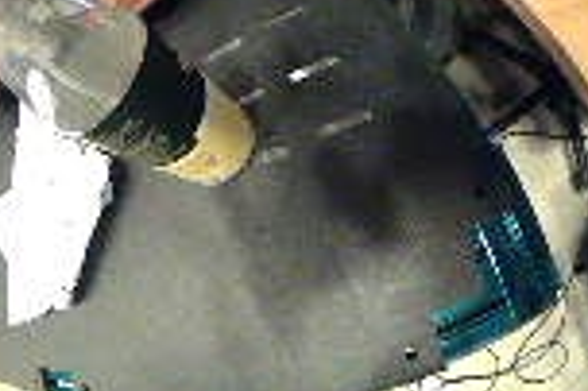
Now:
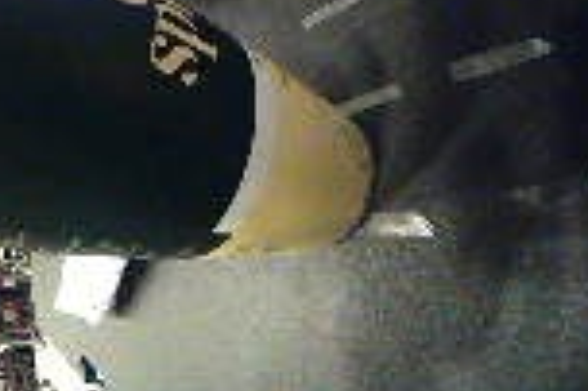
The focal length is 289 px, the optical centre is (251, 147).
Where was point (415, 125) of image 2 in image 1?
[273, 106]
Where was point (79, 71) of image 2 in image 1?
[169, 64]
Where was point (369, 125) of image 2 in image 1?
[249, 109]
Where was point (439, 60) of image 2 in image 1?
[282, 73]
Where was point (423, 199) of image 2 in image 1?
[281, 139]
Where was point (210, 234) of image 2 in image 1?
[192, 135]
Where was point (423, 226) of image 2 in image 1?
[284, 152]
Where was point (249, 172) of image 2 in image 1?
[206, 109]
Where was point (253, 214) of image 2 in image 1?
[207, 129]
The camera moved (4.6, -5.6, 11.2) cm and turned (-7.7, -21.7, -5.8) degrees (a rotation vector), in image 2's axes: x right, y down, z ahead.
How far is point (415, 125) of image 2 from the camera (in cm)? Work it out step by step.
In image 1: (273, 106)
Lens distortion: too large to triangulate
Depth ≈ 12.9 cm
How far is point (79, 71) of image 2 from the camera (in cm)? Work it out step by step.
In image 1: (169, 64)
Lens distortion: too large to triangulate
Depth ≈ 4.1 cm
